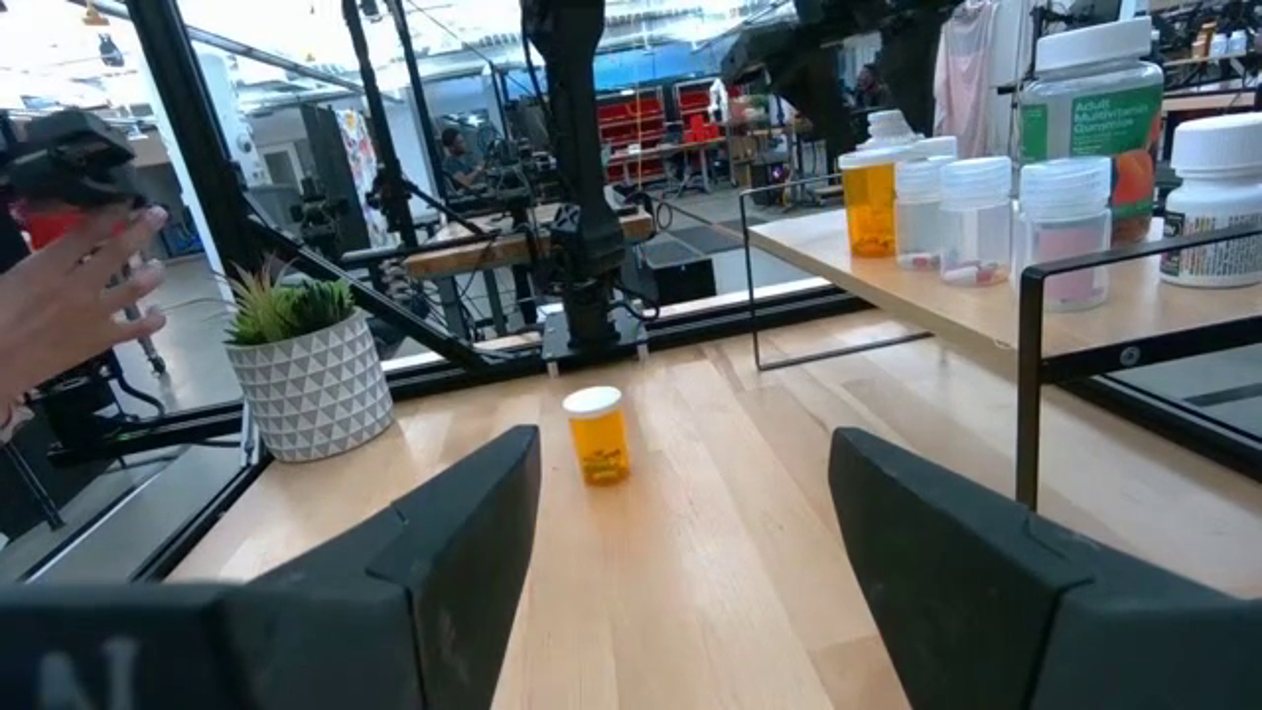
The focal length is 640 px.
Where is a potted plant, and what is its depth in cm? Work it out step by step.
Location: (304, 361)
Opposite edges: (280, 287), (335, 451)
Size in the image = sqrt((335 - 280)^2 + (451 - 287)^2) = 173 px
True size ≈ 16.9 cm
Depth = focal length * true size / size in the image = 640 * 16.9 / 173 = 62.5 cm
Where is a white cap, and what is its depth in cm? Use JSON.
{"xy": [1119, 40], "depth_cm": 32.8}
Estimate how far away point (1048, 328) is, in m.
0.26
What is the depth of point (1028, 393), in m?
0.24
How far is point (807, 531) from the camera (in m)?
0.41
